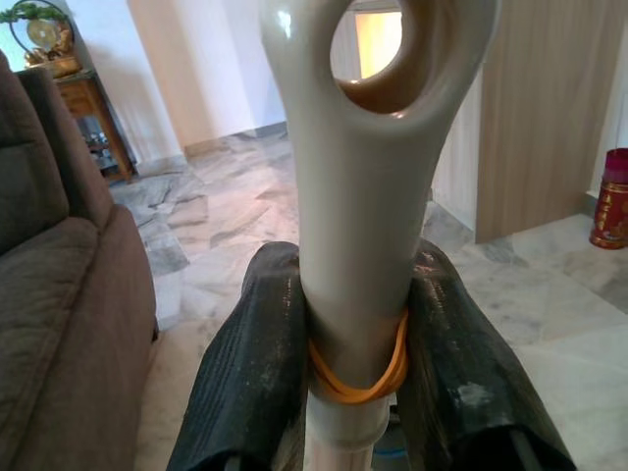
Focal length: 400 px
Q: Compute the depth of the cream broom handle at pixel x=353, y=197 in camera coordinates. (Unit: m)
A: around 0.058m
Q: Where along the depth axis is the spot at pixel x=363, y=364, counting from the camera? (Unit: m)
A: around 0.074m
Q: Between the spot at pixel x=90, y=178 and the spot at pixel x=241, y=310, which is further from where the shot was taken?
A: the spot at pixel x=90, y=178
Q: So how far is the cream broom handle at pixel x=353, y=197 from the spot at pixel x=392, y=348? (Unit: m)
A: around 0.033m
Q: Tell me how far into the scene the spot at pixel x=317, y=269 sits, measured from the camera. (Unit: m)
A: around 0.067m
Q: Which of the two, the spot at pixel x=392, y=348 or the spot at pixel x=4, y=143, is further from the camera?
A: the spot at pixel x=4, y=143
Q: the spot at pixel x=584, y=62 further than 0.54m from cam
A: yes
Q: Tell me the distance between the spot at pixel x=90, y=178 and the spot at pixel x=317, y=269. (Unit: m)
A: around 1.100m
